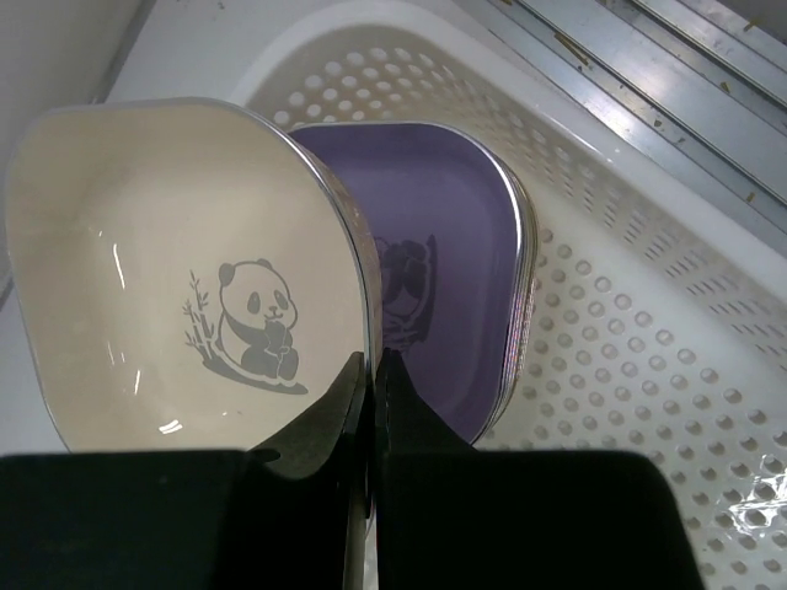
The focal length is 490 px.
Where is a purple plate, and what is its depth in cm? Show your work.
Pixel: (449, 264)
Edge pixels: (392, 124), (510, 393)
Size in pixels = sqrt((510 - 392)^2 + (393 - 124)^2) = 294 px
True size ≈ 12.1 cm
Distance = focal length * true size / size in pixels = 490 * 12.1 / 294 = 20.2 cm
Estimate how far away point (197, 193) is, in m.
0.171
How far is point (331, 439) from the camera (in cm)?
8.1
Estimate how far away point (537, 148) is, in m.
0.193
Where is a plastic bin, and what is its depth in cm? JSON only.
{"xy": [640, 369], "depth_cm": 22.2}
